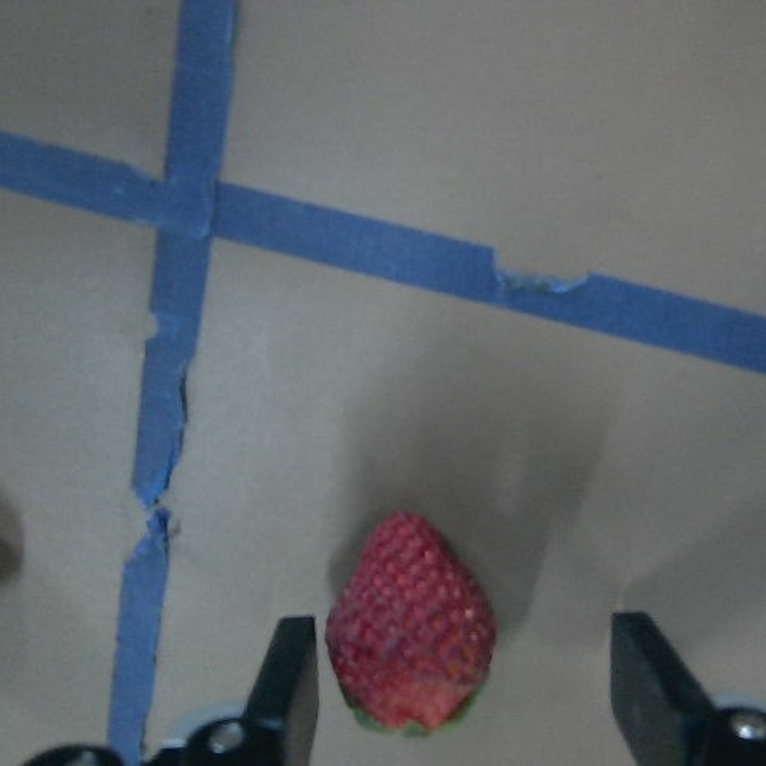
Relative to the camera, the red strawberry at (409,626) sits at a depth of 12.8 cm.
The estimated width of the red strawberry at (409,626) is 2.9 cm.
